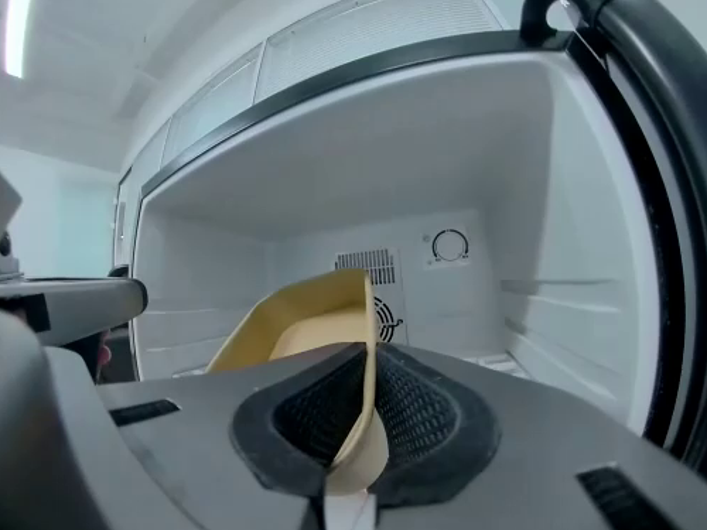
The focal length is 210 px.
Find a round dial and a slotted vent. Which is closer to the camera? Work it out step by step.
Round dial: pixel (450, 248), depth ≈ 26.3 cm
Slotted vent: pixel (366, 262), depth ≈ 29.8 cm
Compare the depths: 26.3 < 29.8
Answer: round dial
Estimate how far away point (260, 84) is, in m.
0.852
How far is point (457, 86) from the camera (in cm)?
9.0
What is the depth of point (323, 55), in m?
0.735
